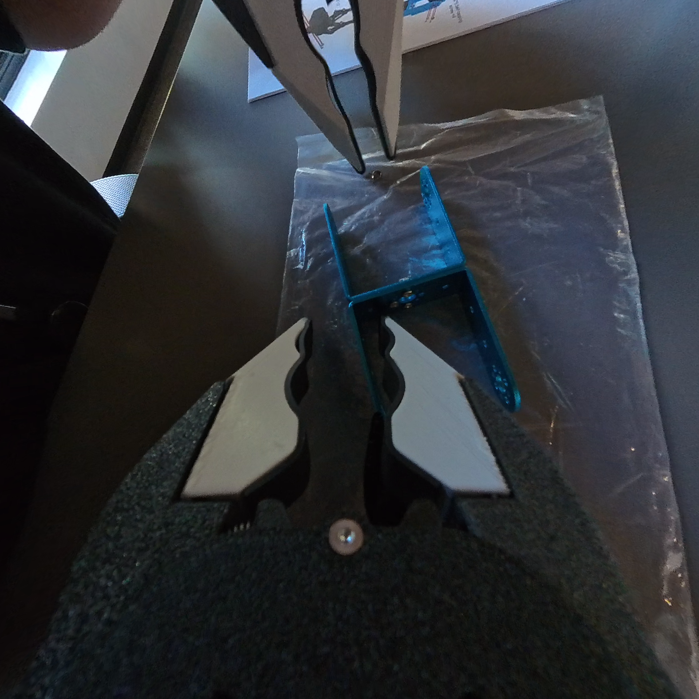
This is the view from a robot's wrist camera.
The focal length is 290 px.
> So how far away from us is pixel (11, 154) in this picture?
192 mm
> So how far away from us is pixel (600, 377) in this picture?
129 mm
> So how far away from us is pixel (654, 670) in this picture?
41 mm
